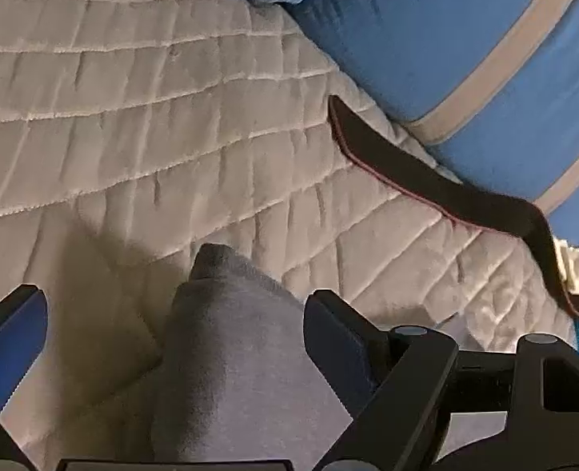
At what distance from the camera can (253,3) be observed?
493 millimetres

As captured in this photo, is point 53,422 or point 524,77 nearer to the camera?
point 53,422

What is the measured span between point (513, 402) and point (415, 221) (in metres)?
0.484

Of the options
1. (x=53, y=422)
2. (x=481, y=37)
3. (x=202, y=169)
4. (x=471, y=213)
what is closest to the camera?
(x=53, y=422)

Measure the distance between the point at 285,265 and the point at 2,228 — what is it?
176mm

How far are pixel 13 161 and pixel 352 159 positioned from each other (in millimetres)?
317

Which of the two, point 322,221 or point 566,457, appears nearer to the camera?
point 566,457

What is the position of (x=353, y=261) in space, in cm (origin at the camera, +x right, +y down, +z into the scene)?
(4.8, 2.0, 44.0)

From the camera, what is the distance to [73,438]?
208 mm

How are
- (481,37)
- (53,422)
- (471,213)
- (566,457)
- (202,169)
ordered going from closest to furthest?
(566,457) → (53,422) → (202,169) → (481,37) → (471,213)

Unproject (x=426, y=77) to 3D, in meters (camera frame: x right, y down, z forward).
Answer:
(0.141, -0.152, 0.571)

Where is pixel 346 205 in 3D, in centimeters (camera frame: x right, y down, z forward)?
(4.5, -2.3, 47.2)

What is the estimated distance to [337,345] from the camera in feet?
0.419

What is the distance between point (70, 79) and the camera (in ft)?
0.971

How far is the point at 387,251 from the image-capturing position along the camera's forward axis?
49.2 centimetres

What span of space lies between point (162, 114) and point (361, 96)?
0.278 metres

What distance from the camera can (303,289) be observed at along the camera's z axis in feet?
1.201

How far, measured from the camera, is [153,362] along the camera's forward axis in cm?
25.4

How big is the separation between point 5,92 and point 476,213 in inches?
20.32

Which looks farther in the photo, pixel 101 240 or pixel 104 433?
pixel 101 240

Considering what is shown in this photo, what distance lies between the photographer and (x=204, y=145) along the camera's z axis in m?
0.347

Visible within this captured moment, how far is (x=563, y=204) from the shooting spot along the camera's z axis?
28.90 inches

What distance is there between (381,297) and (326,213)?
0.253 feet
